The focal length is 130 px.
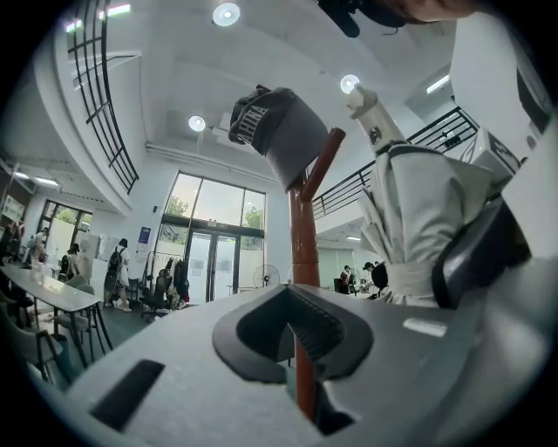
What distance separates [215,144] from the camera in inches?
148.62

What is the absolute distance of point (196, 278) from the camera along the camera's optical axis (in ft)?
9.78

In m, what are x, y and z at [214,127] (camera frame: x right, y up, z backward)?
(-1.962, 2.814, -3.159)

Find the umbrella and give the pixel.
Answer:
(418, 219)

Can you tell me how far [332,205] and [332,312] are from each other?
4.11m

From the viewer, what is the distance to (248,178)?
4.67 meters

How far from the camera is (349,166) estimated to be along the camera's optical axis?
3565mm

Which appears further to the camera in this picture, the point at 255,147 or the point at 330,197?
the point at 330,197

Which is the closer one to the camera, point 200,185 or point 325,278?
point 200,185

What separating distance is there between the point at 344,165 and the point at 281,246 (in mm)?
3336

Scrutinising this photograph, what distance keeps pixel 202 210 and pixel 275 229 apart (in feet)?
7.92

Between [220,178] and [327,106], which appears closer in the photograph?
[327,106]

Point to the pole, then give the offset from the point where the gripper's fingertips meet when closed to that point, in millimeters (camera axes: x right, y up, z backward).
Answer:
(305,245), offset (19, 27, -32)

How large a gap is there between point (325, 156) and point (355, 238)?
220.75 inches

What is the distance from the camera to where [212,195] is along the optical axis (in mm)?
3890

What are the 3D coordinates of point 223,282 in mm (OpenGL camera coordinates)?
(-1578, -1657, -3255)

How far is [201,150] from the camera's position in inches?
142.58

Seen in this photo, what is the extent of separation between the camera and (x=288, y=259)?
4287 mm

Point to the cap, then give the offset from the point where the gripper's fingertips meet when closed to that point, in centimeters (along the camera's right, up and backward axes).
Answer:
[279,132], offset (-1.0, 17.5, -4.8)

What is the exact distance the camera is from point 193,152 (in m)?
3.52
